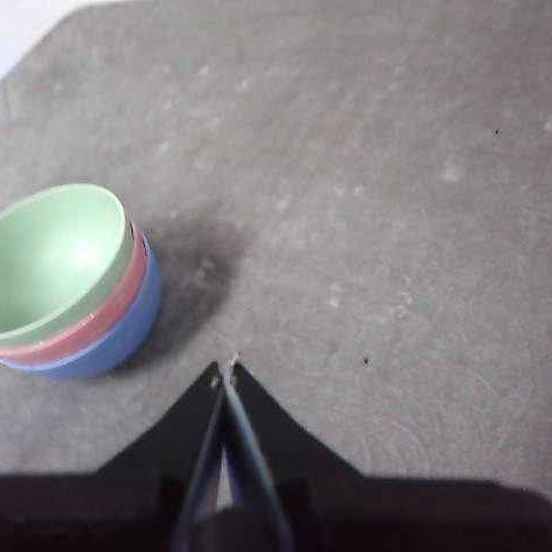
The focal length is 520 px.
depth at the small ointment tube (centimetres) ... not visible
